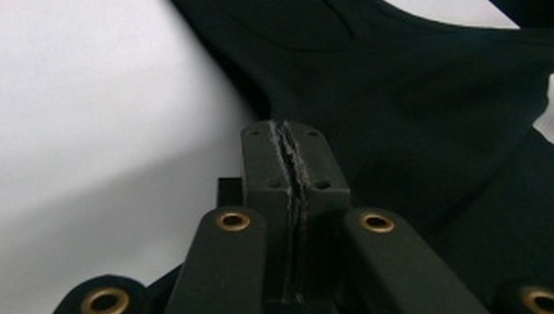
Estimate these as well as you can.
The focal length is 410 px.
The spot at pixel (x=84, y=254) — depth?
About 15 cm from the camera.

depth of the spot at pixel (x=394, y=248)
About 7 cm.

Okay, how far behind the spot at pixel (x=176, y=184) does the spot at pixel (x=261, y=91) sit?
About 5 cm.

